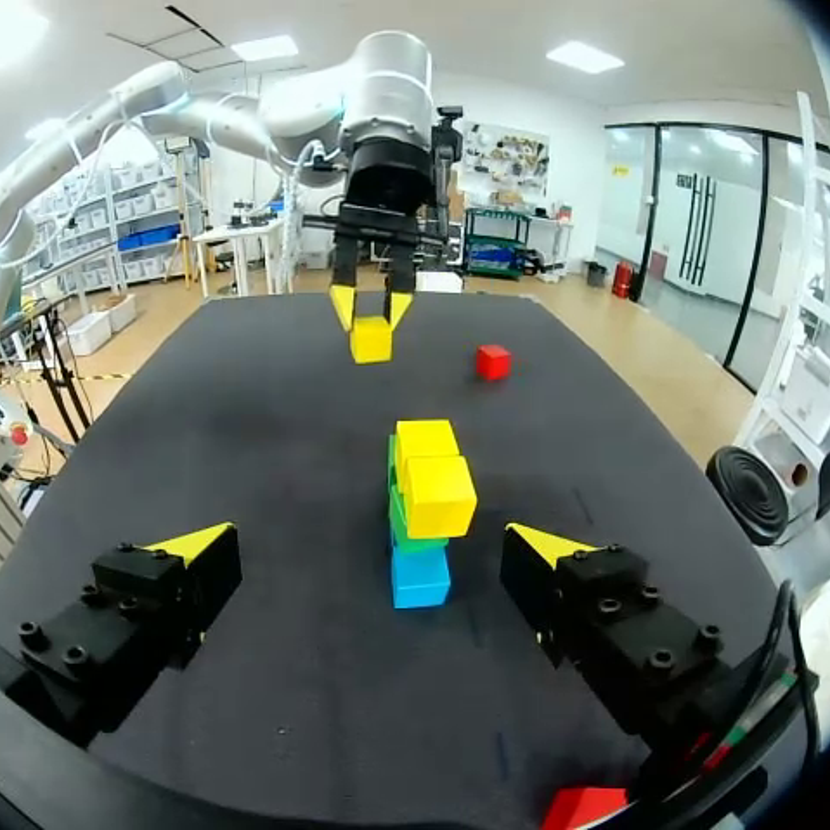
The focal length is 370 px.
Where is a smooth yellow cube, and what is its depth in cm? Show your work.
Location: (420, 439)
Edges: (395, 456), (453, 456)
Size in the image = 453 - 395 = 58 px
Real size ≈ 3.0 cm
Depth = focal length * real size / size in the image = 370 * 3.0 / 58 = 19.1 cm
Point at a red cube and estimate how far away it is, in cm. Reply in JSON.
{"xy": [494, 361], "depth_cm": 41.6}
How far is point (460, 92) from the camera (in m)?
3.121
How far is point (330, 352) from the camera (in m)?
0.473
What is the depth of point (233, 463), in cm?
29.8
